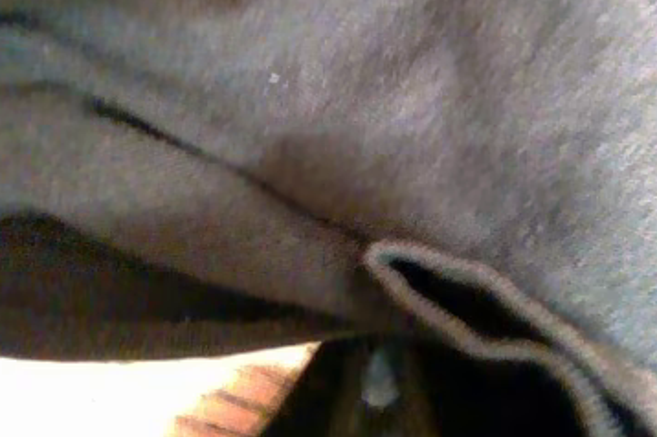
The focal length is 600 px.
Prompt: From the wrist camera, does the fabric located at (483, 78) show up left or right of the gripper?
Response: Right

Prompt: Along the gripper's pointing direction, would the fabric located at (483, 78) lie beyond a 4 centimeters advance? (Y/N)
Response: N

